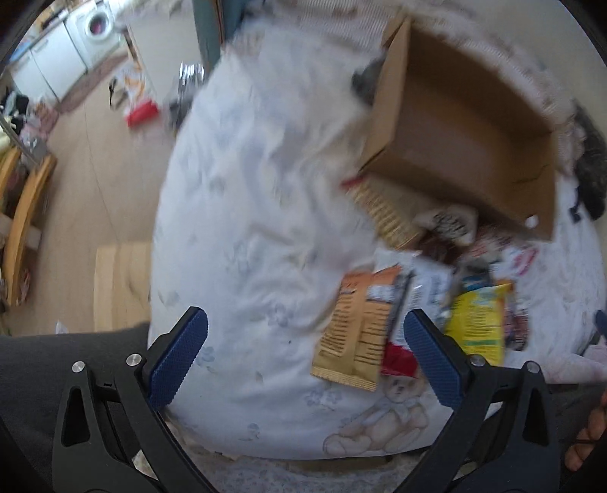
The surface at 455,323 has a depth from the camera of 203 mm.
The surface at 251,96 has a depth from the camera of 315 mm.
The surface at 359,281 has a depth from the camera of 235 mm.
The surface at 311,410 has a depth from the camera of 204 mm.
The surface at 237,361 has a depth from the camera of 214 mm.
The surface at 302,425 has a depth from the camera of 198 mm.
